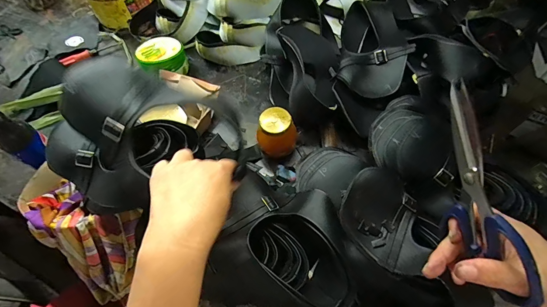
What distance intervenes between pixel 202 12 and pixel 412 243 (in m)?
0.681

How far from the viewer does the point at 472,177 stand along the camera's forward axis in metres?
0.259

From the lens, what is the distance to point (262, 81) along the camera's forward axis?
2.238 feet

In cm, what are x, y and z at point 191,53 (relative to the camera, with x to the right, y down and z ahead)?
(-20.0, -24.2, 74.0)

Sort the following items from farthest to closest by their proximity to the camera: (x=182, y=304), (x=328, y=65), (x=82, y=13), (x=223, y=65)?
(x=82, y=13) > (x=223, y=65) > (x=328, y=65) > (x=182, y=304)

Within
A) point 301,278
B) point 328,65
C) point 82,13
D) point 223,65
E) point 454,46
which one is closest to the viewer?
point 301,278

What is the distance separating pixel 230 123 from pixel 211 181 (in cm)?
36.2

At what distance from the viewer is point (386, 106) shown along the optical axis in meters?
0.579

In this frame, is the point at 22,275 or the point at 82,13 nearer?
the point at 22,275

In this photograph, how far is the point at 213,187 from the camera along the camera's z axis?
0.279 meters

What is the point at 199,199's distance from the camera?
266mm

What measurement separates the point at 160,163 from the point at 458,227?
29.9 centimetres

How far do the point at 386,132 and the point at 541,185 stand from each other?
0.880 m

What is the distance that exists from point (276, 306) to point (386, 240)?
0.167m

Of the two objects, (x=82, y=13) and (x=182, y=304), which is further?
(x=82, y=13)

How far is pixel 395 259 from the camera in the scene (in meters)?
0.388

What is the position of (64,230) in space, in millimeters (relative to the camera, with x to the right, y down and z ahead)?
(-288, 107, 419)

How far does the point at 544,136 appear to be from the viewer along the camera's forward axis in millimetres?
1171

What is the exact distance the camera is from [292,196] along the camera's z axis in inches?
18.37

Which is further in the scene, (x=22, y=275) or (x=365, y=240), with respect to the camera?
(x=22, y=275)

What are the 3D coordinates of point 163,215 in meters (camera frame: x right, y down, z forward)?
(-0.092, 0.052, 0.255)

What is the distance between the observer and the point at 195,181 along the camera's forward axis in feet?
0.913

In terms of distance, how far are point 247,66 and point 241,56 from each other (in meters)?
0.026
